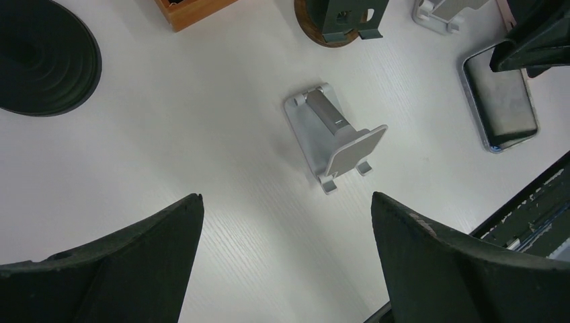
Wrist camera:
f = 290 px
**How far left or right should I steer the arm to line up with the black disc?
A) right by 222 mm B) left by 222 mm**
B) left by 222 mm

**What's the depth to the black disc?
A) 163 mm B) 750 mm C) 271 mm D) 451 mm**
C) 271 mm

